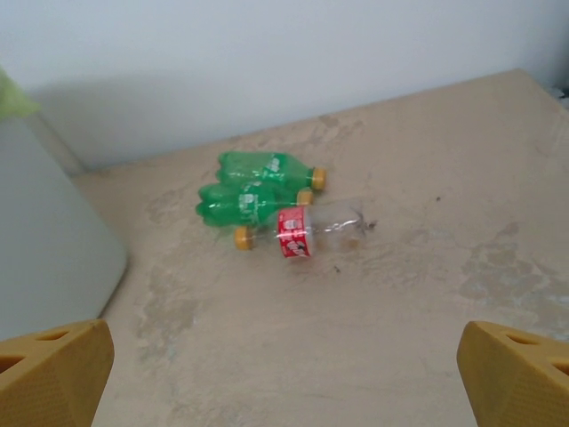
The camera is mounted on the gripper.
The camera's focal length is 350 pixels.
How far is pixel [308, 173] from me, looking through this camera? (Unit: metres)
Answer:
0.502 metres
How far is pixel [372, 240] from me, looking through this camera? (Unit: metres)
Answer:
0.435 metres
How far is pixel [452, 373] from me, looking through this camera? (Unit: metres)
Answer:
0.318 metres
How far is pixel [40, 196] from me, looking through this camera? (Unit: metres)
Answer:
0.361 metres
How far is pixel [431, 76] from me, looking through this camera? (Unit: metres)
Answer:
0.600 metres
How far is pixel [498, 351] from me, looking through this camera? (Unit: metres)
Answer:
0.077 metres
